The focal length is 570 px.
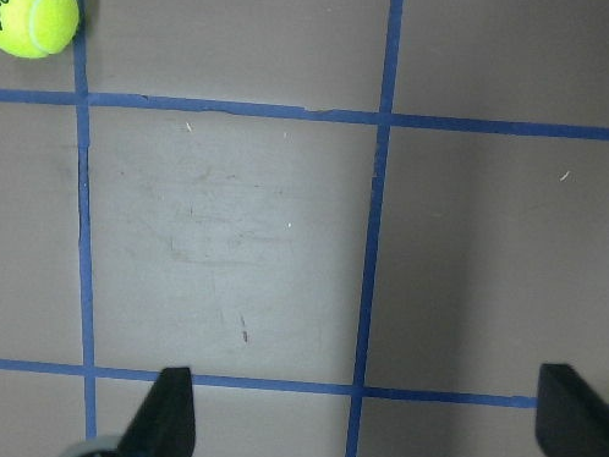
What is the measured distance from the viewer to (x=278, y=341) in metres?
0.494

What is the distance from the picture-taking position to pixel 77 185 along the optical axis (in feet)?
1.543

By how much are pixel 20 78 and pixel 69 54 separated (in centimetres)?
4.4

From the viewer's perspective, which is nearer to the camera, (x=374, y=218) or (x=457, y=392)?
(x=374, y=218)

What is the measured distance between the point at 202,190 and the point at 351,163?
0.401 feet

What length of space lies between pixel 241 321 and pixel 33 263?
181 mm

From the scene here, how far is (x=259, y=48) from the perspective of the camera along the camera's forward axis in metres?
0.439

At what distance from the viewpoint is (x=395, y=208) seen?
1.517 ft

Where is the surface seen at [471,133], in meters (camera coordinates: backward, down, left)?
(-0.446, -0.074, -0.131)

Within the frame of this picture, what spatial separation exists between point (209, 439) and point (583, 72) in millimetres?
440

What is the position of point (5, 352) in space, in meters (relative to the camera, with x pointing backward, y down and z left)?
(-0.509, 0.109, 0.263)

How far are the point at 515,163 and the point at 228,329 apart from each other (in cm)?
27.5

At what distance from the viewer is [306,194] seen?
1.521ft

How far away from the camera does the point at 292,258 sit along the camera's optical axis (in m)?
0.476

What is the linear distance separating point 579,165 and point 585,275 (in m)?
0.093

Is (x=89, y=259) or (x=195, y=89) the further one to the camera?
(x=89, y=259)

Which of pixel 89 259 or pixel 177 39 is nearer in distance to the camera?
pixel 177 39

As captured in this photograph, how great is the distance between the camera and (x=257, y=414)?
51.1 cm

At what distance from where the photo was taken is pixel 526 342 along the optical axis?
1.588 ft

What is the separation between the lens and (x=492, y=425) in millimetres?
504

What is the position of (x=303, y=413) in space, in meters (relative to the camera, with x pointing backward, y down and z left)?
(-0.509, 0.166, 0.001)
